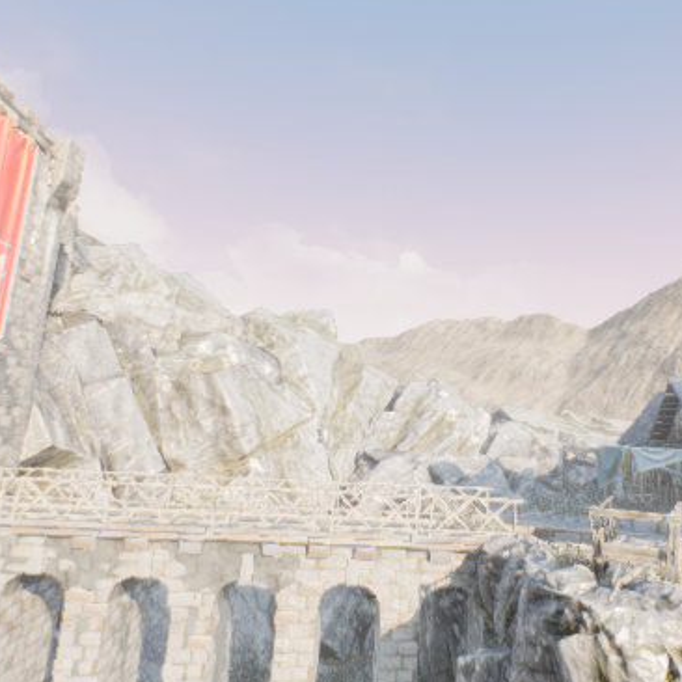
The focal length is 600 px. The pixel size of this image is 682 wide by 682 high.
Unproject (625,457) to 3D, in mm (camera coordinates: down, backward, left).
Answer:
(5085, -25396, -12534)

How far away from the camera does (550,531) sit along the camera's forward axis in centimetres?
2096

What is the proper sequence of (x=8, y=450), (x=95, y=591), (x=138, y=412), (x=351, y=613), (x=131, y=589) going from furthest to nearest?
(x=138, y=412) → (x=351, y=613) → (x=8, y=450) → (x=131, y=589) → (x=95, y=591)

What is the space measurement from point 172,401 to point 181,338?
4.36m

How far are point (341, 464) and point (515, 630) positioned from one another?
24.1m

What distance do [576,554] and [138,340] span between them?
2748 cm

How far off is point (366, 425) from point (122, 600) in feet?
75.9

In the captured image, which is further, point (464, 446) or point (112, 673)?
point (464, 446)

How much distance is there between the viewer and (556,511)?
1064 inches

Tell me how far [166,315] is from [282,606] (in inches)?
909

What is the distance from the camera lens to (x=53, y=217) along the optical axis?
2637cm

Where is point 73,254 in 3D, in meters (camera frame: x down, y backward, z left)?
(-4.77, -33.47, 14.21)

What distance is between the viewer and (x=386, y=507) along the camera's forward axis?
3419cm

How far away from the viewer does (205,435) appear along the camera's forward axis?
34858mm

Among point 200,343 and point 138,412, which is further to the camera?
point 200,343

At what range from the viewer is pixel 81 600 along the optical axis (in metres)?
18.3

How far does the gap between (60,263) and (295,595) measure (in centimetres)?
2298

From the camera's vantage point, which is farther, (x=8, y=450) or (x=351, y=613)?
(x=351, y=613)

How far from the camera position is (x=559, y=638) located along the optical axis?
34.7 ft

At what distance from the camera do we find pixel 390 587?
18.1 metres

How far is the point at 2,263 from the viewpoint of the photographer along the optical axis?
22982 millimetres

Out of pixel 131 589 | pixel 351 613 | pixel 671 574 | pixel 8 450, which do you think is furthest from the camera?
pixel 351 613

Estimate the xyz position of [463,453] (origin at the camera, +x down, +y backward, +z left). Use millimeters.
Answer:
(7331, -39029, -8177)
